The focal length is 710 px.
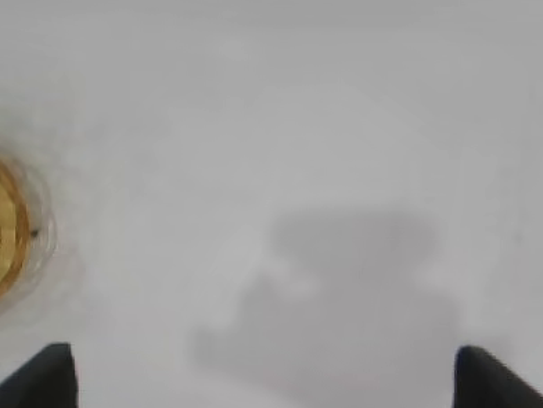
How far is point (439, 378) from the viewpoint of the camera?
1.304 ft

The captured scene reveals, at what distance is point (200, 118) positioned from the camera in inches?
17.09

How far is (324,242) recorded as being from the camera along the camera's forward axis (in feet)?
1.36

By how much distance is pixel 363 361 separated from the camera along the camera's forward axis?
0.40m

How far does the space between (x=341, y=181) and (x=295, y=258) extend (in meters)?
0.05

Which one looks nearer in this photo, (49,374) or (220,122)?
(49,374)

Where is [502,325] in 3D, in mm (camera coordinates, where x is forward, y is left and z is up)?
(398, -129, -68)

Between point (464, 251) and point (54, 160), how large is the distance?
25.2cm

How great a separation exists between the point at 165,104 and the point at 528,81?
0.22m

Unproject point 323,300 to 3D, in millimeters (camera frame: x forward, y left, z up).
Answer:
(410, -30, -56)

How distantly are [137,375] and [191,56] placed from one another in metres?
0.20

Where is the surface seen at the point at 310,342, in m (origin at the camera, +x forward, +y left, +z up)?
(0.407, -0.023, -0.079)

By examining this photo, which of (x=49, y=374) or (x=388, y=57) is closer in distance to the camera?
(x=49, y=374)

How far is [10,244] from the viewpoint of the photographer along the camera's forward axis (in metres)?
0.40

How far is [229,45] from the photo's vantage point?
1.441ft

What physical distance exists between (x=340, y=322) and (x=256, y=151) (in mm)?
112

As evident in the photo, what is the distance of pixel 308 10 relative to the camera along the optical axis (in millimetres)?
437

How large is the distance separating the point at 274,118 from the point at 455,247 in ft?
0.43

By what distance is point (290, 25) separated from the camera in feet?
1.43

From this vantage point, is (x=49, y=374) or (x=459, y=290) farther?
(x=459, y=290)

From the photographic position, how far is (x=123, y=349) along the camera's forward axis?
0.42 meters
